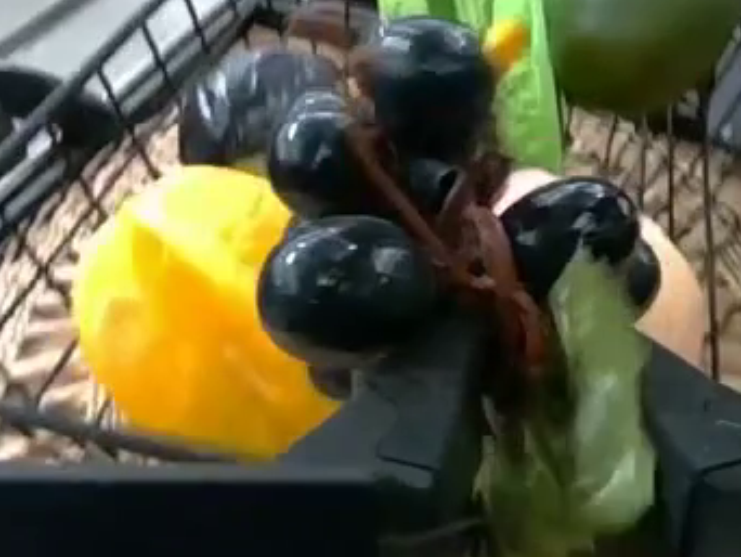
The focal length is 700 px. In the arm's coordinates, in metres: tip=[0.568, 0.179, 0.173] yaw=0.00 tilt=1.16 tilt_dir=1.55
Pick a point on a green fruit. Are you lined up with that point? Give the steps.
Green fruit: at (646, 18)
Where the gripper would land if it went straight down: (530, 329)
Error right in the picture ≈ 0.057 m
Error up in the picture ≈ 0.167 m
Picture right, in the arm's axes = (cos(yaw), sin(yaw)) = (cos(0.00), sin(0.00)) = (1.000, 0.000)
Picture up, in the arm's axes = (-sin(yaw), cos(yaw)) = (0.000, 1.000)
Move = error right × picture right + error up × picture up = 0.057 × (1.000, 0.000) + 0.167 × (0.000, 1.000) = (0.057, 0.167) m
Goal = tip + move = (0.568, 0.179) + (0.057, 0.167) = (0.625, 0.346) m
Length of the move = √(0.057² + 0.167²) = 0.176 m
Lined up (within 0.02 m)? 0.176 ≥ 0.02, so no
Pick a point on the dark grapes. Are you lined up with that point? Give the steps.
Dark grapes: at (393, 187)
Where the gripper would land if it went straight down: (530, 329)
Error right in the picture ≈ -0.022 m
Error up in the picture ≈ 0.018 m
Picture right, in the arm's axes = (cos(yaw), sin(yaw)) = (cos(0.00), sin(0.00)) = (1.000, 0.000)
Picture up, in the arm's axes = (-sin(yaw), cos(yaw)) = (0.000, 1.000)
Move = error right × picture right + error up × picture up = -0.022 × (1.000, 0.000) + 0.018 × (0.000, 1.000) = (-0.022, 0.018) m
Goal = tip + move = (0.568, 0.179) + (-0.022, 0.018) = (0.546, 0.197) m
Length of the move = √((-0.022)² + 0.018²) = 0.028 m
Lined up (within 0.02 m)? 0.028 ≥ 0.02, so no
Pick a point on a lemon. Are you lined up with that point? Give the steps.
Lemon: at (183, 315)
Where the gripper would land if it went straight down: (530, 329)
Error right in the picture ≈ -0.076 m
Error up in the picture ≈ 0.038 m
Picture right, in the arm's axes = (cos(yaw), sin(yaw)) = (cos(0.00), sin(0.00)) = (1.000, 0.000)
Picture up, in the arm's axes = (-sin(yaw), cos(yaw)) = (0.000, 1.000)
Move = error right × picture right + error up × picture up = -0.076 × (1.000, 0.000) + 0.038 × (0.000, 1.000) = (-0.076, 0.038) m
Goal = tip + move = (0.568, 0.179) + (-0.076, 0.038) = (0.492, 0.217) m
Length of the move = √((-0.076)² + 0.038²) = 0.085 m
Lined up (within 0.02 m)? 0.085 ≥ 0.02, so no
